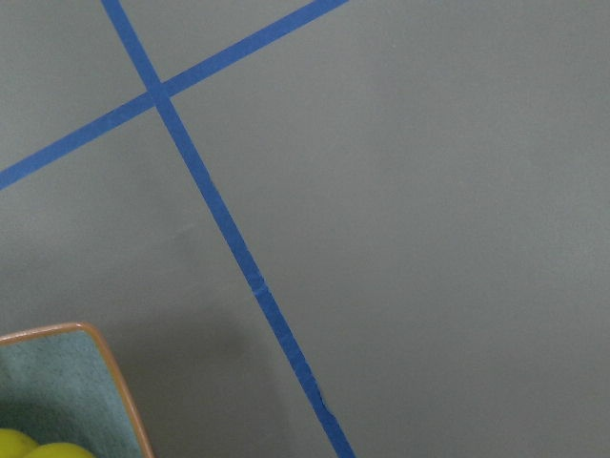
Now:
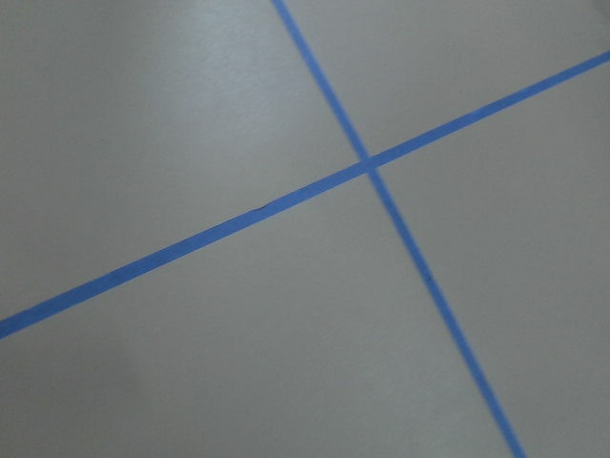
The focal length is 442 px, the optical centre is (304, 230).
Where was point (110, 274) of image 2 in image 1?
out of view
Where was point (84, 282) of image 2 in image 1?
out of view
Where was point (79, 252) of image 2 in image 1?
out of view
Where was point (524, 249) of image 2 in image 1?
out of view
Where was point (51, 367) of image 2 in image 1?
[387, 35]
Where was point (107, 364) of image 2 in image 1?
[438, 32]
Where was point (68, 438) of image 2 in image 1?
[407, 101]
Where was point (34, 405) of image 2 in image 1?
[375, 70]
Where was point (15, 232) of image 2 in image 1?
out of view
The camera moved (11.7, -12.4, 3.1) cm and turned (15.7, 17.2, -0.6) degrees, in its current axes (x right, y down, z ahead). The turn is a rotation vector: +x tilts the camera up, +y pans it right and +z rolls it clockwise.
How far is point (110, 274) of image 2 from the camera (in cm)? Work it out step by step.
Match in image 1: out of view, so can't triangulate
Estimated depth: about 28.7 cm
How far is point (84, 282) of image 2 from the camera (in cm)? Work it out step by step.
Match in image 1: out of view, so can't triangulate
Estimated depth: about 28.1 cm
